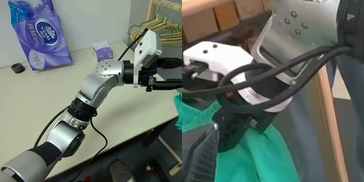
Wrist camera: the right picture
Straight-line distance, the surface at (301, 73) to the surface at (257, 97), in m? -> 0.051 m.
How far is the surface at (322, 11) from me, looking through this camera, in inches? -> 10.6 in.
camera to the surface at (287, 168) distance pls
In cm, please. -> 39.3 cm.
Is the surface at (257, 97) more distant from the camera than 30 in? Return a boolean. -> False
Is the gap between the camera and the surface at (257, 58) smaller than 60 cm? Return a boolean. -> True
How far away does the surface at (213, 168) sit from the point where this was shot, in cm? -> 9.7 cm.
